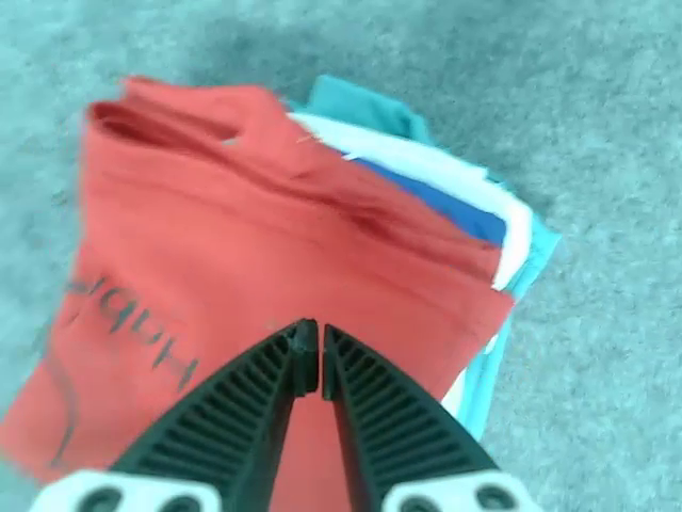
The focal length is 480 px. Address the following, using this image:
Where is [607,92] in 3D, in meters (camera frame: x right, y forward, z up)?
(0.127, 0.239, 0.081)

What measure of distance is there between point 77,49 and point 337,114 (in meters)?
0.116

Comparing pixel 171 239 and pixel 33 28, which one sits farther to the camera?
pixel 33 28

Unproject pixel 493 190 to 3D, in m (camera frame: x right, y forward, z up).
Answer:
(0.059, 0.199, 0.027)

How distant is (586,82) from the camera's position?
0.779 ft

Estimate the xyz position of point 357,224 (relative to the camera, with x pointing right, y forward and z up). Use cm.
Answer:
(0.2, 16.5, 1.1)

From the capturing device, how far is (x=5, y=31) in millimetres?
203

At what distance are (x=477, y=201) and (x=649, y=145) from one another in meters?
0.122

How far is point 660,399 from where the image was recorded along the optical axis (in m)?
0.271

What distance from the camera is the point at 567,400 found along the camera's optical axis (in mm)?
265

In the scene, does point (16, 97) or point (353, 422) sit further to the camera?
point (16, 97)

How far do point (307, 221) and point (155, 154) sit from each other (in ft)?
0.172

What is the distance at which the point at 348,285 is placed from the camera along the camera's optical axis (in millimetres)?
171

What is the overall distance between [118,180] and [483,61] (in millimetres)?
171

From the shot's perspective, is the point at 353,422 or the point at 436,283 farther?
the point at 436,283

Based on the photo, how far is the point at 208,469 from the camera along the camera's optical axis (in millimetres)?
81

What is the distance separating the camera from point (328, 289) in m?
0.171

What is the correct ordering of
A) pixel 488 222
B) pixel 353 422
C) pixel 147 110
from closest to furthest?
pixel 353 422
pixel 147 110
pixel 488 222

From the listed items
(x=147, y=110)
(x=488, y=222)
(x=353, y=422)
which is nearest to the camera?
(x=353, y=422)

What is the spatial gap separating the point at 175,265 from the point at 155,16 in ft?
0.381

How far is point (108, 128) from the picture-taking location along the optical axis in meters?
0.154

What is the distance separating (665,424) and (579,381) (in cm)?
6.2

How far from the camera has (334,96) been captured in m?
0.206
